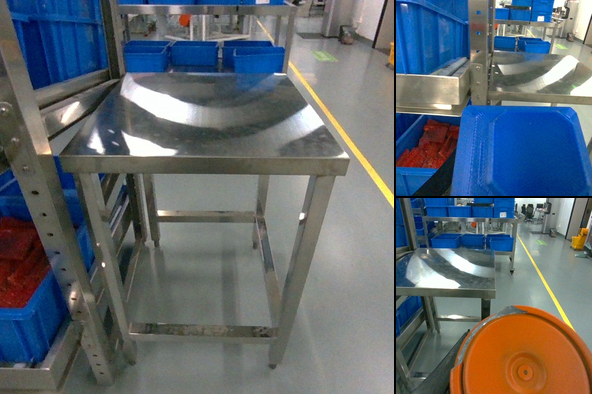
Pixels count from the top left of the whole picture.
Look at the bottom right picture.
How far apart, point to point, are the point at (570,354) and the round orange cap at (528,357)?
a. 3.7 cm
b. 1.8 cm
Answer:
b
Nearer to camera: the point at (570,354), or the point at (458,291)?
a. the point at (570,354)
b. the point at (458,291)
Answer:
a
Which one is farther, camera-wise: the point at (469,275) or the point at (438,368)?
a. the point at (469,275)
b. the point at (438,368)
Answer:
a
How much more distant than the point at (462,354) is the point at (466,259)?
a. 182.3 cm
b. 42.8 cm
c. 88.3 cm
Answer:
c
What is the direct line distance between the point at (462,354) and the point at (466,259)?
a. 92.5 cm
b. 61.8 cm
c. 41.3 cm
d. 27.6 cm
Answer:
a
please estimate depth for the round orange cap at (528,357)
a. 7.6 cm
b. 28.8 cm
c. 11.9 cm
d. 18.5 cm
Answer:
a
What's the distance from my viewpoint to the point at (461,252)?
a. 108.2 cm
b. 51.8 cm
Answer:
a
